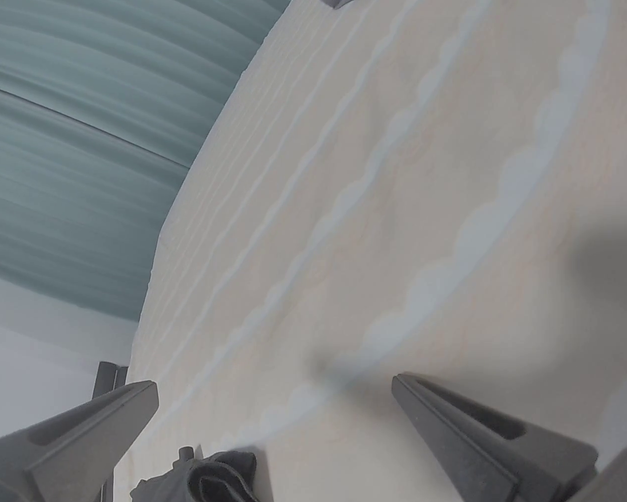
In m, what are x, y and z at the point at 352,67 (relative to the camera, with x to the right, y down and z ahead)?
(0.039, -0.159, 0.200)

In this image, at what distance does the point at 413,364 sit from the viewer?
0.090 metres

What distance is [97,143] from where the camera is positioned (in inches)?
41.69

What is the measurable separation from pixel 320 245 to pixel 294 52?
0.404 metres

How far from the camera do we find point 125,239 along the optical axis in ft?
4.825

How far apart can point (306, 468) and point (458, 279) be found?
0.353 ft

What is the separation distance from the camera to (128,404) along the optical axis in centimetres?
6.0

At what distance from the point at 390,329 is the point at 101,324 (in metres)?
2.570

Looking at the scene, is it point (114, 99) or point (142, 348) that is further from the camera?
point (114, 99)

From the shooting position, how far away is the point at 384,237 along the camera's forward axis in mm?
122

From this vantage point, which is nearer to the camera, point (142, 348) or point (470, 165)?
point (470, 165)

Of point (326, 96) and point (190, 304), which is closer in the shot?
point (326, 96)

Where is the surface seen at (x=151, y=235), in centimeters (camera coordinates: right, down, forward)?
(-107.7, -10.7, 152.0)

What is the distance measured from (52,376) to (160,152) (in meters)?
2.151

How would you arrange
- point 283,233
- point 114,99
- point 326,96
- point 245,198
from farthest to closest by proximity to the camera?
1. point 114,99
2. point 245,198
3. point 326,96
4. point 283,233

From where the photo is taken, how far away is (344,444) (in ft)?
0.312

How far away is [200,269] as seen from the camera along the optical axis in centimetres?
34.2

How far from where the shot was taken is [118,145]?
1114 millimetres

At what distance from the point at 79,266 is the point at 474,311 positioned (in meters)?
2.263

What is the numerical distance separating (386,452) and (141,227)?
1.811 metres

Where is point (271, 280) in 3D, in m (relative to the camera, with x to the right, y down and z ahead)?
(-0.030, 0.022, 0.186)

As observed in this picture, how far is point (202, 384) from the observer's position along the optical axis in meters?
0.218

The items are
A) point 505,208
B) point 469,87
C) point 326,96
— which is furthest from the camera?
point 326,96
